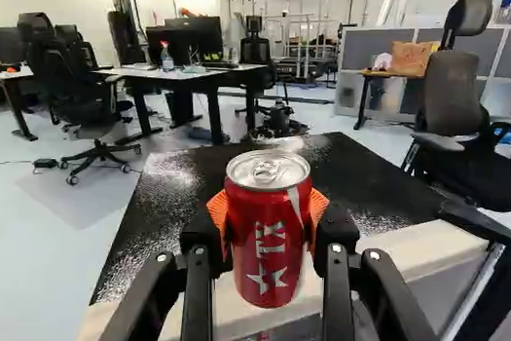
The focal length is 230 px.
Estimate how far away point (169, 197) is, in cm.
35.4
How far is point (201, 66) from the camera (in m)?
2.059
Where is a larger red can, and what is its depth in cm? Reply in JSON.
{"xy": [273, 251], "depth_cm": 15.1}
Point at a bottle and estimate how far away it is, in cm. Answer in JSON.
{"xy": [167, 62], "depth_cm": 196.2}
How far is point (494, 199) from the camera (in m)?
0.959
